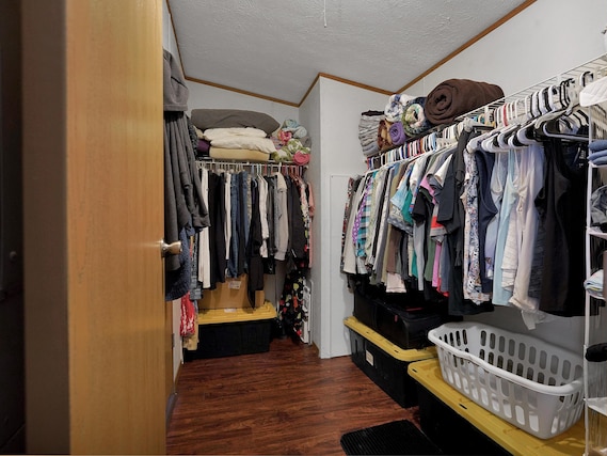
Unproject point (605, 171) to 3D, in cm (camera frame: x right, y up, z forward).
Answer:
(112, 21, 112)

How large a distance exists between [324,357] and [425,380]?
0.94m

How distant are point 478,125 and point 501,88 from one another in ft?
1.70

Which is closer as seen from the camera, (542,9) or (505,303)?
(505,303)

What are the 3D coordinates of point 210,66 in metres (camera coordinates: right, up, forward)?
(-0.76, 1.32, 2.29)

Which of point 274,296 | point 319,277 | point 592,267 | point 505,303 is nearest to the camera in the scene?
point 592,267

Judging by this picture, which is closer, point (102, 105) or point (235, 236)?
point (102, 105)

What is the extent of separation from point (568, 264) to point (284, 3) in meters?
1.74

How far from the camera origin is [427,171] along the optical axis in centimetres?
146

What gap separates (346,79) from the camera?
229cm

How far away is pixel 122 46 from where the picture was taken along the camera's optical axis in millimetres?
470

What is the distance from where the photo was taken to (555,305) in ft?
3.17

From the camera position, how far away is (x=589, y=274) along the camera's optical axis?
2.84 ft

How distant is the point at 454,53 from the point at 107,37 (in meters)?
2.10

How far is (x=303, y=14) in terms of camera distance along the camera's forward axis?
5.30ft

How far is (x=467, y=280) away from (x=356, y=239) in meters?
0.85

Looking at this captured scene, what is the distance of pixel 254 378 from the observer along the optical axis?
6.35 ft

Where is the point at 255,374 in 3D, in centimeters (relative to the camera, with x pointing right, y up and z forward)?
(-34, -103, 199)

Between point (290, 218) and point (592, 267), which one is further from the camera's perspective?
point (290, 218)

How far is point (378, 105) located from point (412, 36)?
69 cm

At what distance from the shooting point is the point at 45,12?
0.26 metres

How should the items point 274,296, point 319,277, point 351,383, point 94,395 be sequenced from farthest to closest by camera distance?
point 274,296
point 319,277
point 351,383
point 94,395

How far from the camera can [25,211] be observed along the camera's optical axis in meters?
0.26
